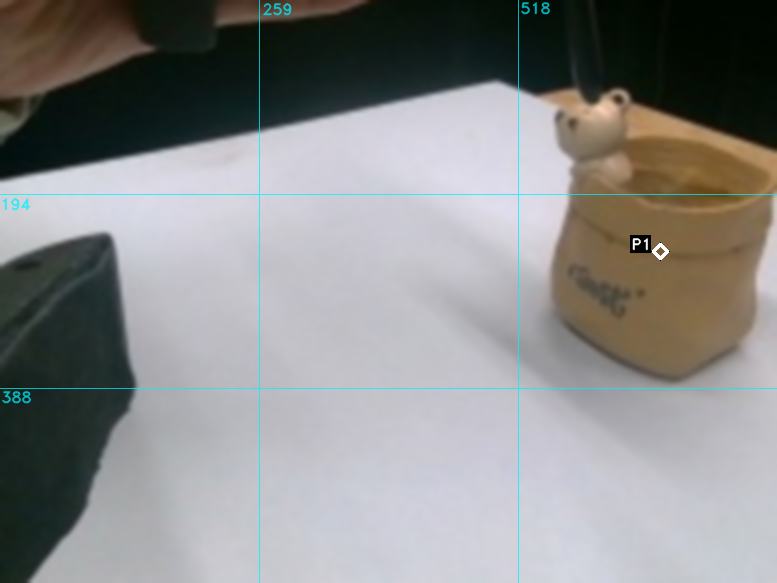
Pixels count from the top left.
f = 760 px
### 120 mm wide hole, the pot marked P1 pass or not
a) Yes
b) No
a

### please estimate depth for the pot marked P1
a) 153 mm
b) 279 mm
b

